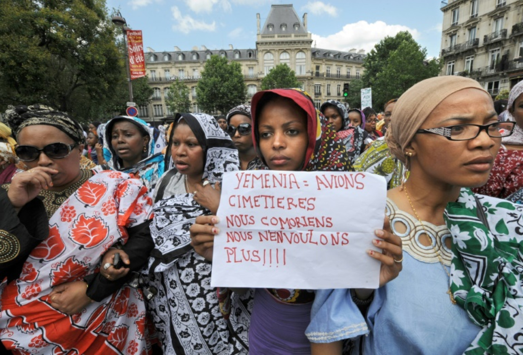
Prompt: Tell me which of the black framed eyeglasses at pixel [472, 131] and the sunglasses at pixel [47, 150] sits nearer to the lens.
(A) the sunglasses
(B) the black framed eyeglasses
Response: (B) the black framed eyeglasses

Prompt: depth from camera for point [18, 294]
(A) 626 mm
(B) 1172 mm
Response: (A) 626 mm

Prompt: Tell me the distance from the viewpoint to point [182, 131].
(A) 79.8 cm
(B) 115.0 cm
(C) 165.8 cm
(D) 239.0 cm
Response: (A) 79.8 cm

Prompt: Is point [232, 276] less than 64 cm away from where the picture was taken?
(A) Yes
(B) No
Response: (A) Yes

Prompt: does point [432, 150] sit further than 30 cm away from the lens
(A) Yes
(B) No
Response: (A) Yes

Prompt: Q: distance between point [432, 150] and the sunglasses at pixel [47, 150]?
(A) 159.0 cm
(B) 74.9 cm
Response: (B) 74.9 cm

